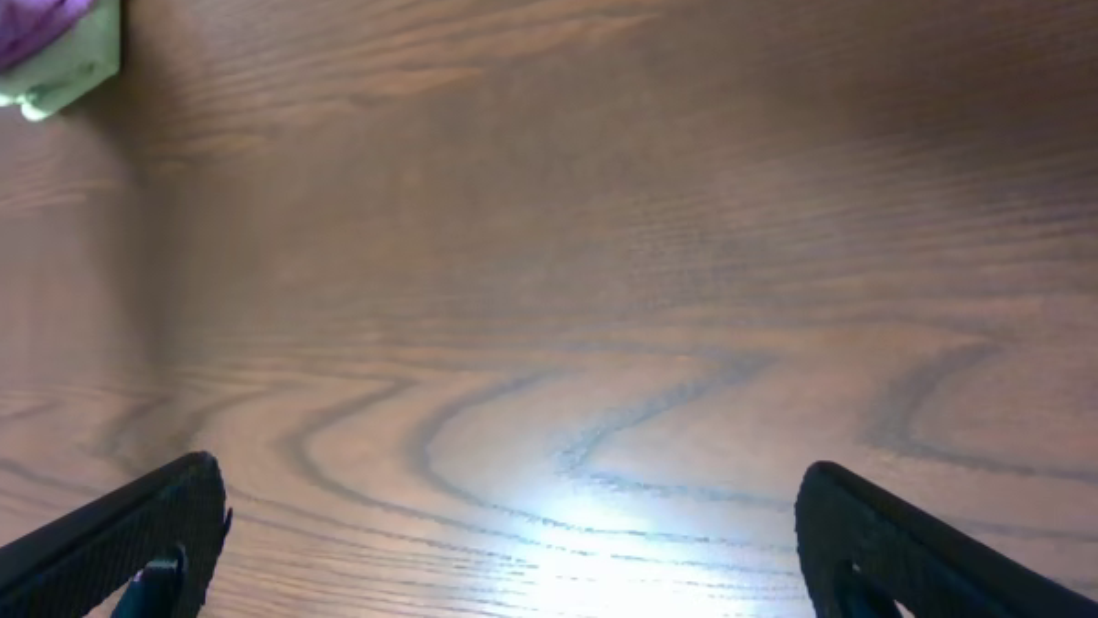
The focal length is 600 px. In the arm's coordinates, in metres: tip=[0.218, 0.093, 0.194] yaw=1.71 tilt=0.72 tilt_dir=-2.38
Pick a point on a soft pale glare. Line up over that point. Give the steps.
Soft pale glare: pixel (607, 505)
Spot straight below the gripper: (705, 416)
Error right in the image: about -0.047 m
Error up in the image: about -0.045 m
Image right, in the arm's axes = (cos(yaw), sin(yaw)) = (cos(1.71), sin(1.71)) = (-0.139, 0.990)
Image up, in the arm's axes = (-sin(yaw), cos(yaw)) = (-0.990, -0.139)
Move = error right * image right + error up * image up = -0.047 * (-0.139, 0.990) + (-0.045) * (-0.990, -0.139) = (0.051, -0.040) m
Goal = tip + move = (0.218, 0.093) + (0.051, -0.040) = (0.269, 0.053) m
Distance to move = sqrt(0.051^2 + (-0.040)^2) = 0.065 m
Lined up to begin with (within 0.02 m)? 0.065 >= 0.02, so no
